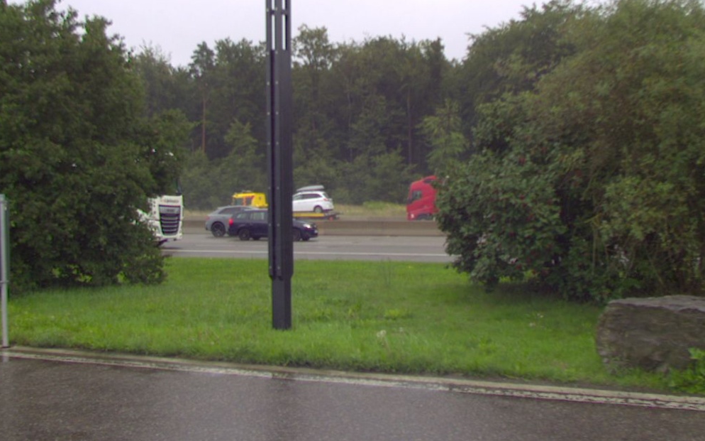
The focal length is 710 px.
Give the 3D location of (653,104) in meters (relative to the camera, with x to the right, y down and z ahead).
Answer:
(3.44, -1.29, 8.27)

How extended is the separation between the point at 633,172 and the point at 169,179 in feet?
28.9

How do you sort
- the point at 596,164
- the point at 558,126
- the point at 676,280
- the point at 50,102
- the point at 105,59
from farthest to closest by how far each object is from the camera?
the point at 105,59, the point at 50,102, the point at 558,126, the point at 676,280, the point at 596,164

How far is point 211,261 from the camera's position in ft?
69.7

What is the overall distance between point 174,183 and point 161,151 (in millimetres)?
689

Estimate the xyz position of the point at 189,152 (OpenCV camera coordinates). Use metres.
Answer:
(-3.48, -1.41, 14.83)

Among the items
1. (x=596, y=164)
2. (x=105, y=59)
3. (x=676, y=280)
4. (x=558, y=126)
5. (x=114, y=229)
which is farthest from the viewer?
(x=114, y=229)

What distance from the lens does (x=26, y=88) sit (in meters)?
11.6

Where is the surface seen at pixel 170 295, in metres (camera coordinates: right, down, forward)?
(-3.16, 1.25, 12.10)

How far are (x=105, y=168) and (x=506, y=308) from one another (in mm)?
7075

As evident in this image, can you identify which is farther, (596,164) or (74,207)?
(74,207)

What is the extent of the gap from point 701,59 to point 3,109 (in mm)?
10128

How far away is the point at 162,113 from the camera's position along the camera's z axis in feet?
47.9

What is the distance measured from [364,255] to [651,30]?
1609cm

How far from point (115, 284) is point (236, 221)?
21188 mm

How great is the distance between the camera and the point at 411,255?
78.2ft

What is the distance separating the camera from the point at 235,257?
2289 cm

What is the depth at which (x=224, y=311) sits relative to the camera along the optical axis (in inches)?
390

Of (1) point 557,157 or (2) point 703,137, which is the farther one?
(1) point 557,157

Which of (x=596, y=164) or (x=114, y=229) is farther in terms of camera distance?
(x=114, y=229)

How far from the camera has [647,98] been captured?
8609mm

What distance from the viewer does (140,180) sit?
13250 mm

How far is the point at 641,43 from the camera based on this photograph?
28.2ft
